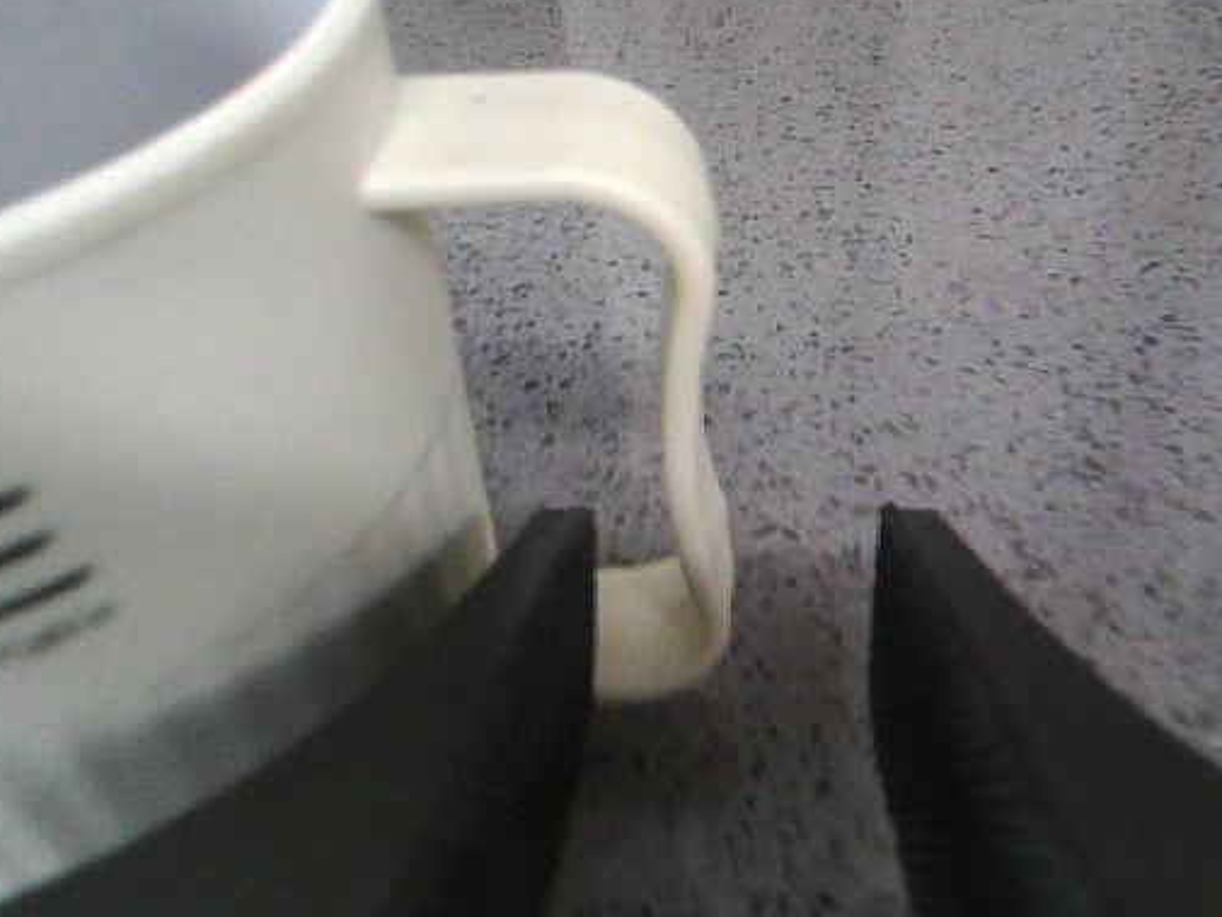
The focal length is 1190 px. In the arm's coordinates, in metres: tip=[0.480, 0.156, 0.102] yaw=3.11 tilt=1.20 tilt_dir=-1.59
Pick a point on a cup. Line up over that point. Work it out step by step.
Cup: pixel (223, 494)
Where the gripper would land: (773, 819)
Offset right in the picture: about -0.039 m
Offset up in the picture: about -0.008 m (measured in the arm's xy plane; from this camera angle, the point appears above the landing spot)
Picture right, in the arm's axes = (cos(yaw), sin(yaw)) = (cos(3.11), sin(3.11)) = (-1.000, 0.032)
Picture up, in the arm's axes = (-sin(yaw), cos(yaw)) = (-0.032, -1.000)
Move = offset right * picture right + offset up * picture up = -0.039 * (-1.000, 0.032) + (-0.008) * (-0.032, -1.000) = (0.039, 0.007) m
Target = tip + move = (0.480, 0.156) + (0.039, 0.007) = (0.519, 0.163) m
Length of the move = sqrt(0.039^2 + 0.007^2) = 0.040 m
Lined up already (within 0.02 m)? 0.040 >= 0.02, so no
